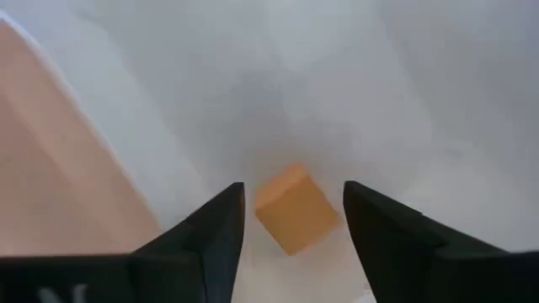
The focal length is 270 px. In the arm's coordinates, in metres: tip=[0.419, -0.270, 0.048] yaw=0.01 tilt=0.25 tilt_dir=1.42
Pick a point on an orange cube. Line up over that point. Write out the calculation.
Orange cube: at (294, 220)
Spot straight below the gripper: (290, 186)
Error right in the image ≈ 0.003 m
Error up in the image ≈ -0.016 m
Image right, in the arm's axes = (cos(yaw), sin(yaw)) = (cos(0.01), sin(0.01)) = (1.000, 0.010)
Image up, in the arm's axes = (-sin(yaw), cos(yaw)) = (-0.010, 1.000)
Move = error right × image right + error up × image up = 0.003 × (1.000, 0.010) + (-0.016) × (-0.010, 1.000) = (0.003, -0.016) m
Goal = tip + move = (0.419, -0.270) + (0.003, -0.016) = (0.422, -0.286) m
Length of the move = √(0.003² + (-0.016)²) = 0.016 m
Lined up before moving (within 0.02 m)? 0.016 < 0.02, so yes
